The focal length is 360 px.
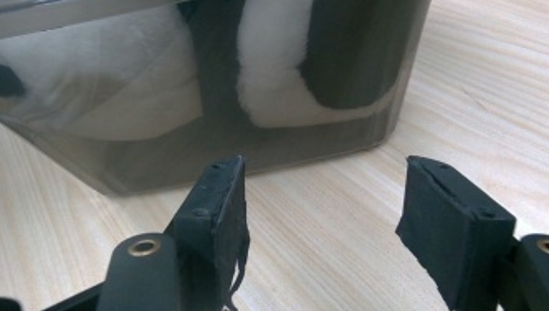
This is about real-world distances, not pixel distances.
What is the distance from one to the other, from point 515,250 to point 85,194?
236 millimetres

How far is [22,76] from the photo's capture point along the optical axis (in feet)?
0.470

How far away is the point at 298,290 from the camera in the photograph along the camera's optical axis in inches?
6.75

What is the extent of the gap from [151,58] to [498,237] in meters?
0.129

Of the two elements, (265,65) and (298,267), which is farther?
(298,267)

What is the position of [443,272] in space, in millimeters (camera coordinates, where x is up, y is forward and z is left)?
(-27, 79, -39)

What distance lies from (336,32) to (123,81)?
8.9 centimetres

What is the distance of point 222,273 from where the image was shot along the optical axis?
0.073 m

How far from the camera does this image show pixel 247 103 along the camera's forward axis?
169mm

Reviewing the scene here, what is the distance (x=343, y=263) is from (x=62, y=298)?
5.78 inches

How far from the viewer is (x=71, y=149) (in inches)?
7.14

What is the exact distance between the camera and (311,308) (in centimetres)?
16.5

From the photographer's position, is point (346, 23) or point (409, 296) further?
point (409, 296)

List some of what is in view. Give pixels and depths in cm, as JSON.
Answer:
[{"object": "bin", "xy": [111, 149], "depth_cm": 18.4}, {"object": "black-and-white plush toy", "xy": [275, 52], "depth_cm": 14.7}]

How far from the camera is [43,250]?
0.213m

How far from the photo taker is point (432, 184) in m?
0.084

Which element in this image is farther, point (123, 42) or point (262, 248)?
point (262, 248)

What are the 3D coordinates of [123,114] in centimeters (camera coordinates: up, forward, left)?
(1.8, 16.6, 6.8)
